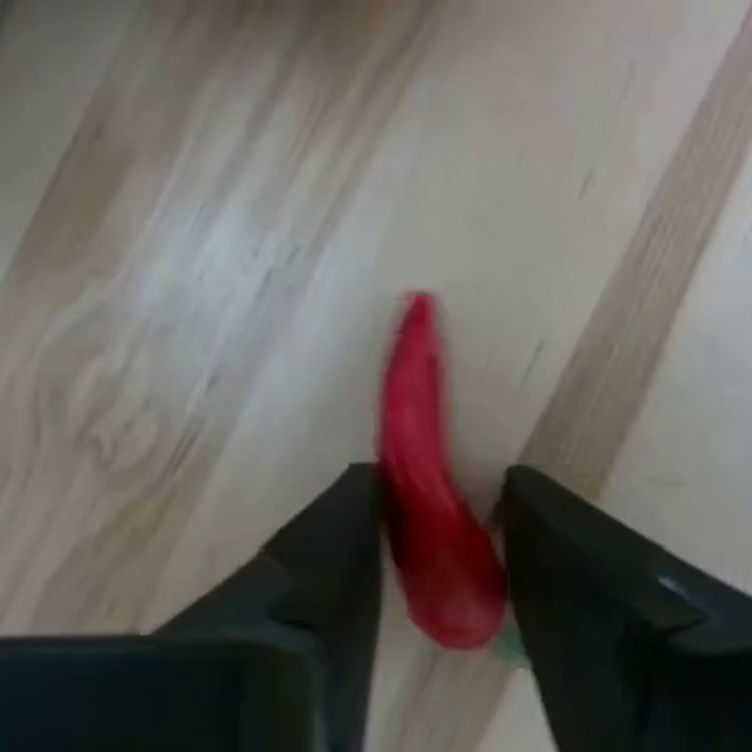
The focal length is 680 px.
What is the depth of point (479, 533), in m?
0.10
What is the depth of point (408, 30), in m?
0.11
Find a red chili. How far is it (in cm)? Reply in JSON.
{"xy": [450, 571], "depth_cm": 10.0}
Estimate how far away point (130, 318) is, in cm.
11.2
